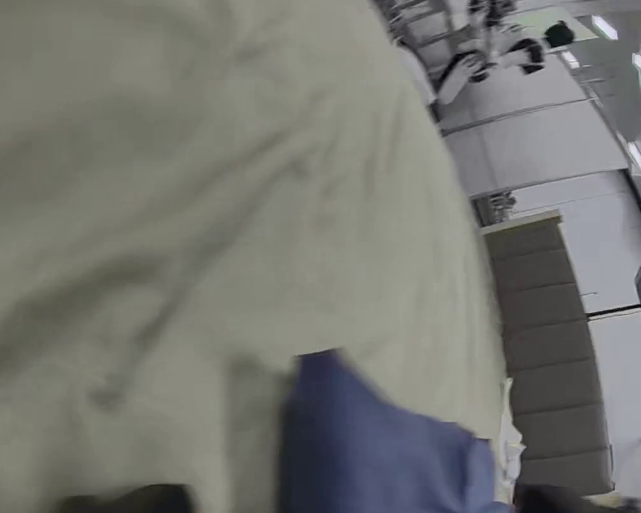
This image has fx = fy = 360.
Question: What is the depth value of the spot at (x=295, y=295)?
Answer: Maybe 19.1 centimetres.

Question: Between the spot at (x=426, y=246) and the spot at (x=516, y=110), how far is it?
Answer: The distance is about 369.7 centimetres.

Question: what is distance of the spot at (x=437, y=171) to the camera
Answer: The spot at (x=437, y=171) sits about 76.1 centimetres away.

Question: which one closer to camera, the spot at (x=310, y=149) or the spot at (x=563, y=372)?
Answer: That would be the spot at (x=310, y=149).

